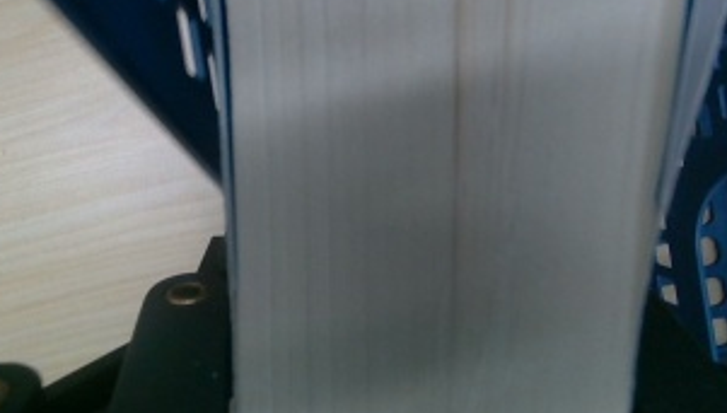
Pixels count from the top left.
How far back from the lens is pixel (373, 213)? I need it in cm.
6.2 cm
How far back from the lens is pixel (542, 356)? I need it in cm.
6.9 cm
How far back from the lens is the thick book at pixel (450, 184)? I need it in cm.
6.2 cm
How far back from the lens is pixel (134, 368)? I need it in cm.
6.3 cm
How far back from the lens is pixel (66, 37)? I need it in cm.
28.0 cm
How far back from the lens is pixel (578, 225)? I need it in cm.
6.4 cm
